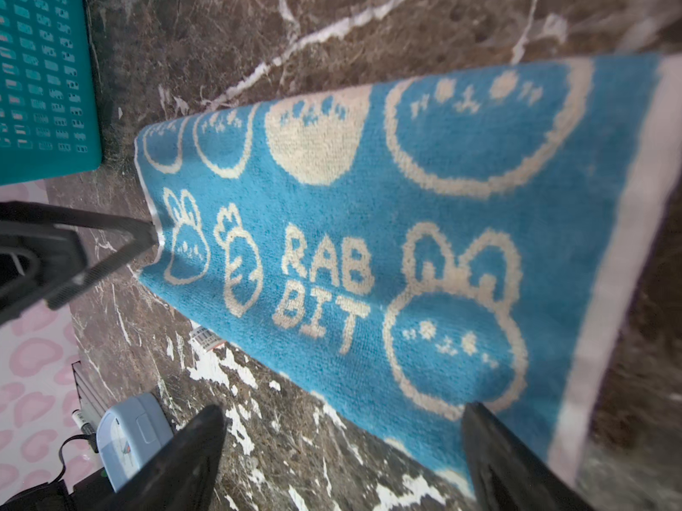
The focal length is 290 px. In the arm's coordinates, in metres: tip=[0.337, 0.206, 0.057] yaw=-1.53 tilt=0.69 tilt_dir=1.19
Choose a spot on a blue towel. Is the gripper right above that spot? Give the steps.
Blue towel: pixel (407, 235)
Where the gripper would land: (380, 376)
Error right in the image ≈ 0.009 m
Error up in the image ≈ 0.055 m
Image right, in the arm's axes = (cos(yaw), sin(yaw)) = (cos(-1.53), sin(-1.53)) = (0.041, -0.999)
Image up, in the arm's axes = (-sin(yaw), cos(yaw)) = (0.999, 0.041)
Move = error right × image right + error up × image up = 0.009 × (0.041, -0.999) + 0.055 × (0.999, 0.041) = (0.055, -0.007) m
Target = tip + move = (0.337, 0.206) + (0.055, -0.007) = (0.392, 0.199) m
Length of the move = √(0.055² + (-0.007)²) = 0.055 m
Lined up (within 0.02 m)? 0.055 ≥ 0.02, so no
